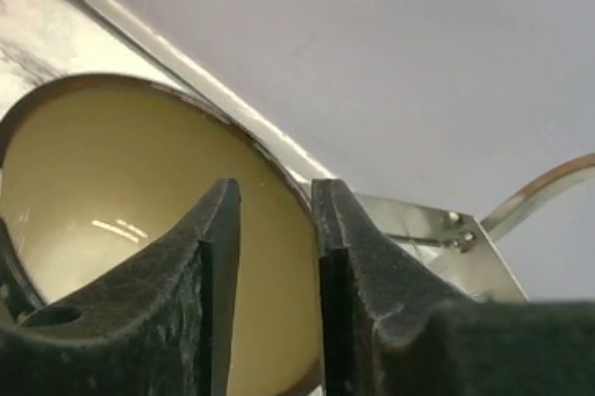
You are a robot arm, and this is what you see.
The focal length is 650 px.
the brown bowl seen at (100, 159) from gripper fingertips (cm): 8.1
